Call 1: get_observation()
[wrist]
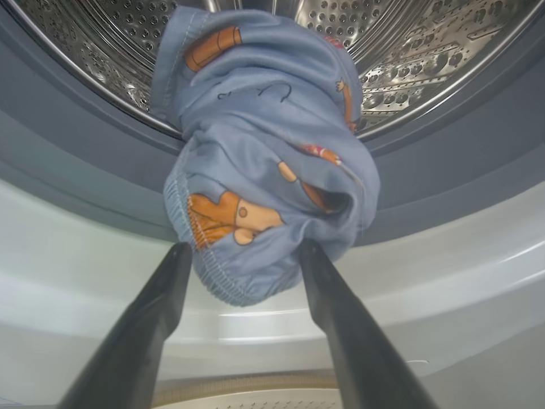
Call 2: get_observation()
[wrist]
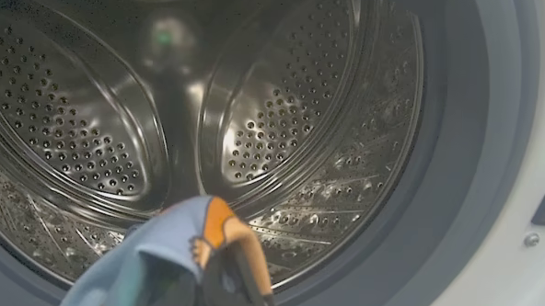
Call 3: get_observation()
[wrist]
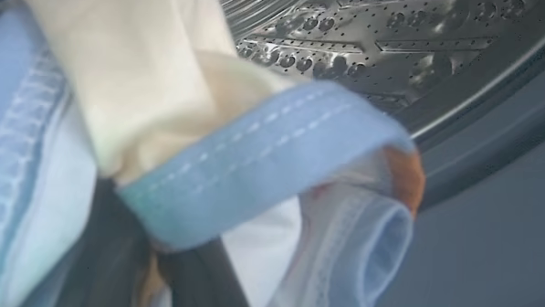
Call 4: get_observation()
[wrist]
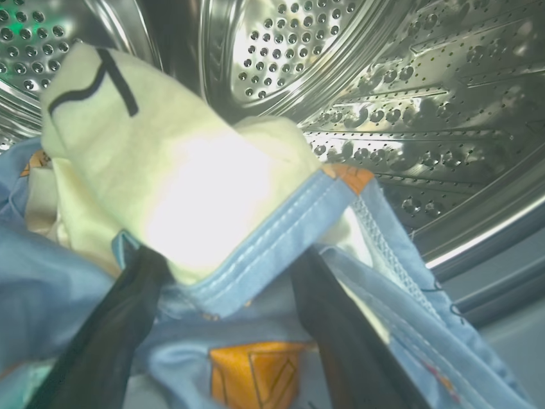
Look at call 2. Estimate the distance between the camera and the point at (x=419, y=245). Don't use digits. thirty centimetres
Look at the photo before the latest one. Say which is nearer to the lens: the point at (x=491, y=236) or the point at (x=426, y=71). the point at (x=491, y=236)
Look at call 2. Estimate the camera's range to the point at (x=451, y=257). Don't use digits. twenty-eight centimetres
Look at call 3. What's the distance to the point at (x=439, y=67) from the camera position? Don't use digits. thirty-one centimetres
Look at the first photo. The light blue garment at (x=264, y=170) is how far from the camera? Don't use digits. ten centimetres
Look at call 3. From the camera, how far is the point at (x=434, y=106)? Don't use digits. twenty-one centimetres
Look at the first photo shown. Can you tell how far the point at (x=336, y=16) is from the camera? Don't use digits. thirty-eight centimetres
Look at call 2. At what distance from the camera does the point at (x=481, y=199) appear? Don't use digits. twenty-seven centimetres
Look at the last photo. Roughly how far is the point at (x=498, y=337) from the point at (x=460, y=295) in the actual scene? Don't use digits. two centimetres
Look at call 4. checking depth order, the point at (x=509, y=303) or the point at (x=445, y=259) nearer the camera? the point at (x=509, y=303)
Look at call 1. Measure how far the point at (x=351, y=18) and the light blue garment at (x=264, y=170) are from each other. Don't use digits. forty centimetres
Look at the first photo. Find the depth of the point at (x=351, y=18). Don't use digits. thirty-nine centimetres
